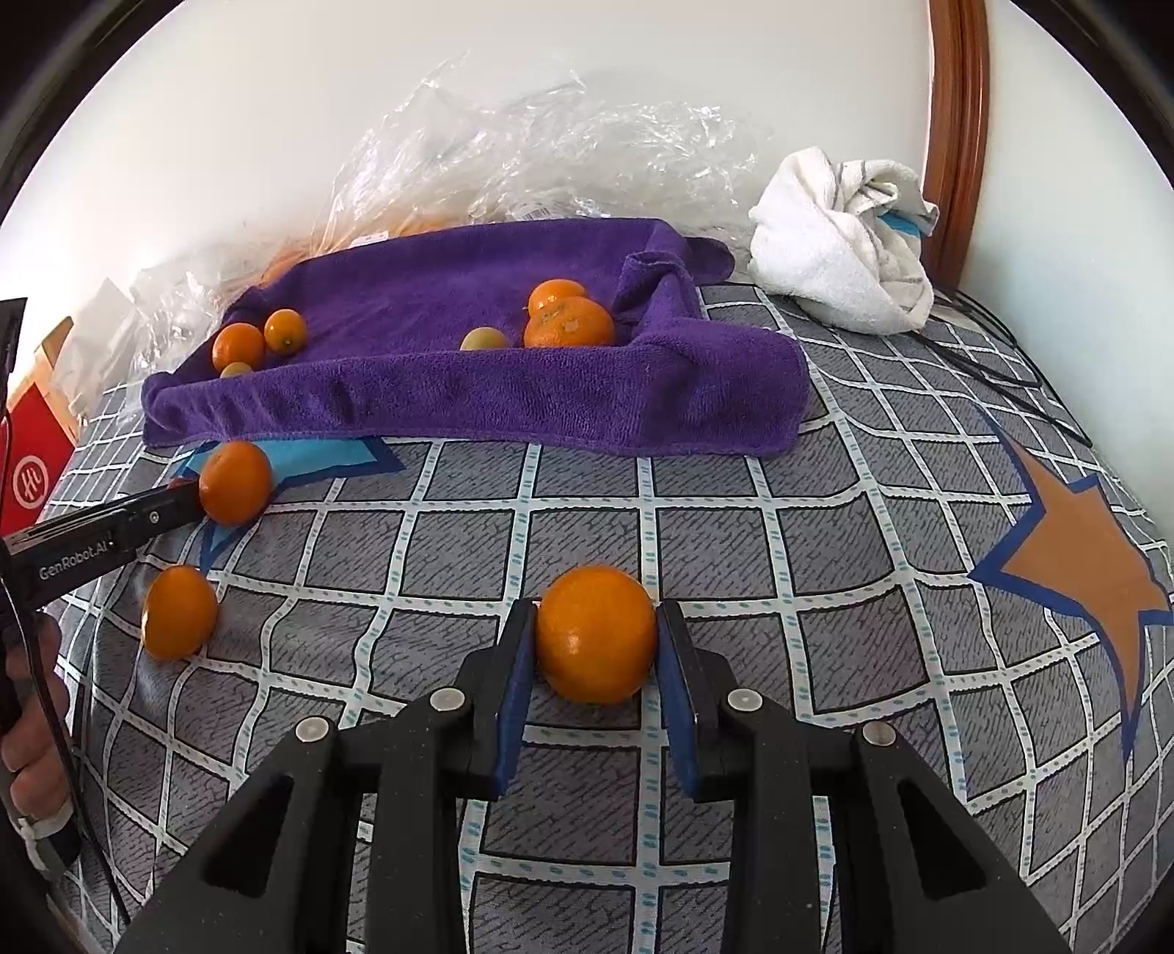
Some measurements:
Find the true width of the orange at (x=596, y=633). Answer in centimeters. Something like 2.9 cm.
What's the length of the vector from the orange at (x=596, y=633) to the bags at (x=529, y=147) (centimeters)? Best guess: 43.9 cm.
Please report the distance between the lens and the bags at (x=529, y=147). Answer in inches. The depth is 13.1 in.
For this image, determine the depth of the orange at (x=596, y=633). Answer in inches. 4.0 in from the camera.
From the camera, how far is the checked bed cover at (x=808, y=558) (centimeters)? 13.6 cm from the camera.
